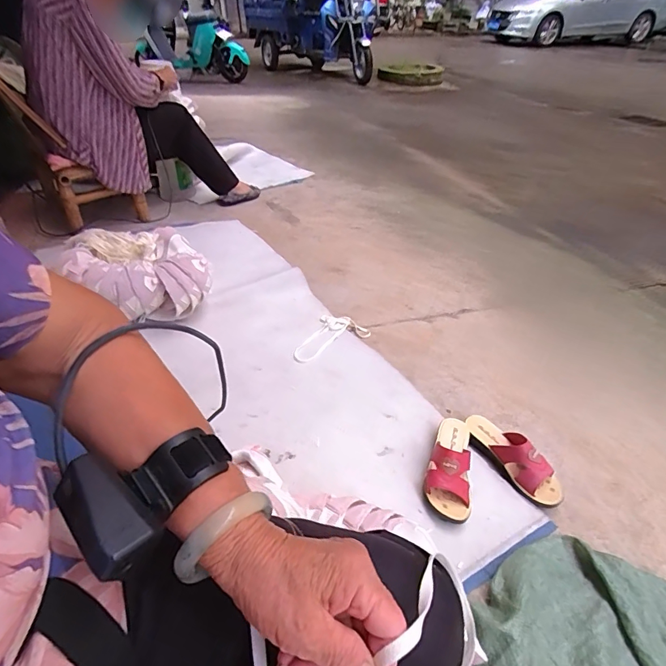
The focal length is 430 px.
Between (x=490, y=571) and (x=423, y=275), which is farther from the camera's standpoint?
(x=423, y=275)

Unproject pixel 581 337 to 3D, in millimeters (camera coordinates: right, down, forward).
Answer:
(768, 13, 1321)

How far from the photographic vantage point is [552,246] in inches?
72.25

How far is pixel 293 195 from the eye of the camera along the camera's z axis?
6.638 feet

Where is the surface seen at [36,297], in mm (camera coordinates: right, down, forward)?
(-172, -21, 246)

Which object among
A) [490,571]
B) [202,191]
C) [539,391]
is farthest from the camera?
[202,191]

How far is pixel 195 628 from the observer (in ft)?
1.044

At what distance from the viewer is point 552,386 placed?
3.680 ft

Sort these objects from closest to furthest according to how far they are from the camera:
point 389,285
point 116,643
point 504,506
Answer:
point 116,643 < point 504,506 < point 389,285

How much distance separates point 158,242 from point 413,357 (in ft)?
2.618

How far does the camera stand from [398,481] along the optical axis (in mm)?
853

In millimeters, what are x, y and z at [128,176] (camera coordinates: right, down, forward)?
(-745, -570, 1549)

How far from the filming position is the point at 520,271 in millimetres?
1589

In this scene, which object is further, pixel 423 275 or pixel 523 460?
pixel 423 275

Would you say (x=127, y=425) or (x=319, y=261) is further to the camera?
(x=319, y=261)

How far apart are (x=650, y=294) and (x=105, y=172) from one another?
1982 millimetres

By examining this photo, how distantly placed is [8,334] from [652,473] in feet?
3.691

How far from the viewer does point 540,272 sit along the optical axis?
5.283 feet

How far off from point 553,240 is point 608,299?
48.8 cm

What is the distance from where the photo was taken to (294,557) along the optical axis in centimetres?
23.8

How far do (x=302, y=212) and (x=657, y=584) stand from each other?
64.67 inches

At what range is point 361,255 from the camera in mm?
1620

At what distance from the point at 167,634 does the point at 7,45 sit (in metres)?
2.195
